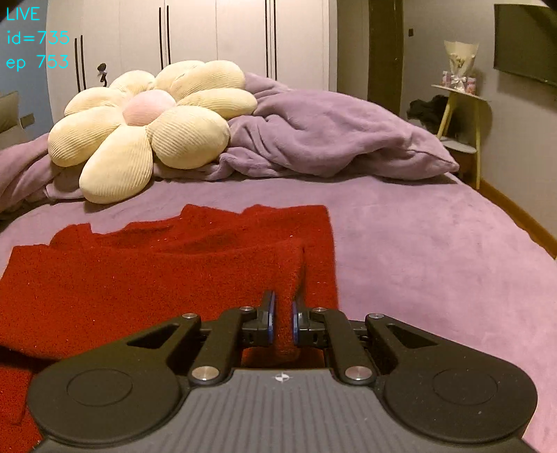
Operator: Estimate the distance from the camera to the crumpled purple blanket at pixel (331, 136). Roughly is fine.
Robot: 40 centimetres
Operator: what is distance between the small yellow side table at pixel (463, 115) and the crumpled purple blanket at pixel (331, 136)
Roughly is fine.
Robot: 189 centimetres
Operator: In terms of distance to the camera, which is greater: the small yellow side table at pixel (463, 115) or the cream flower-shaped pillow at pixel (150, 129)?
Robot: the small yellow side table
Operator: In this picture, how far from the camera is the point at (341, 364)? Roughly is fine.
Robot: 6 centimetres
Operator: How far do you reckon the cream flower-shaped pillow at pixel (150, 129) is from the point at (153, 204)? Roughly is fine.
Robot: 19 centimetres
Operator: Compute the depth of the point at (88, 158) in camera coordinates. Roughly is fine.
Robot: 44 centimetres
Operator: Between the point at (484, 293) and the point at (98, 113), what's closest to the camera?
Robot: the point at (484, 293)
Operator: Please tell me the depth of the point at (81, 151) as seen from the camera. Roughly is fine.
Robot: 42 centimetres
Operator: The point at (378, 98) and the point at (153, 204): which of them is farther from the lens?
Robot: the point at (378, 98)
